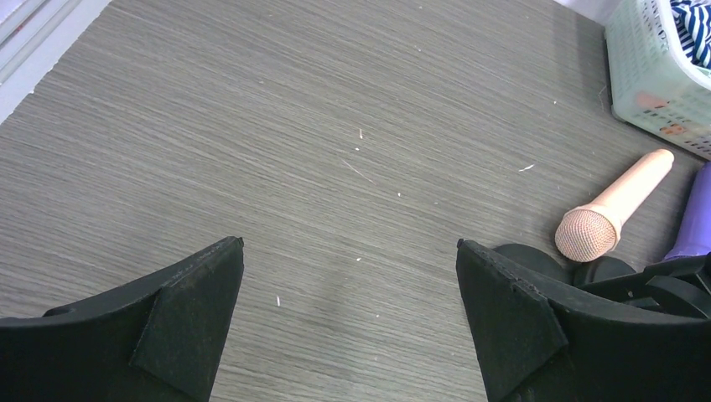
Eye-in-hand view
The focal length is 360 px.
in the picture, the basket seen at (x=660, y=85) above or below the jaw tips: above
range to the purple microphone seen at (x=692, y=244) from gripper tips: 0.414 m
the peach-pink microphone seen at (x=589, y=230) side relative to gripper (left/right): right
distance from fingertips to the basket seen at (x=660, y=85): 0.448 m
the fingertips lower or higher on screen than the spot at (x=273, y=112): lower
